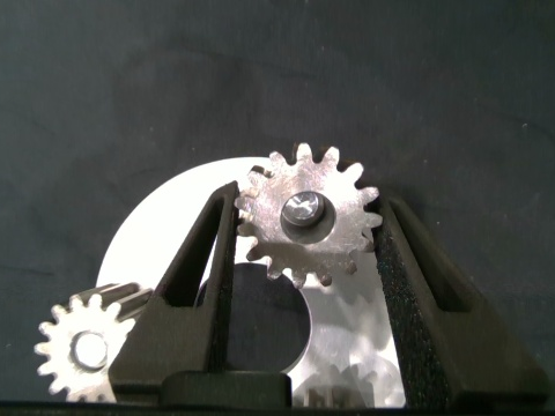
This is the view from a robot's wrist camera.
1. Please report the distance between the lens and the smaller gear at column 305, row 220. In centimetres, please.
The camera is 10.8 centimetres from the smaller gear at column 305, row 220.
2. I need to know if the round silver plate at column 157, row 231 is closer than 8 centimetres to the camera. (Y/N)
N
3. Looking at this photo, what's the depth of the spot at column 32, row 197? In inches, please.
Close to 7.1 inches.
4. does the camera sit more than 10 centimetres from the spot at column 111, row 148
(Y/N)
Y
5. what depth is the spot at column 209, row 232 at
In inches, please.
Around 4.1 inches.
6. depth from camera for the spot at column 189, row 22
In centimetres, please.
Around 17.3 centimetres.
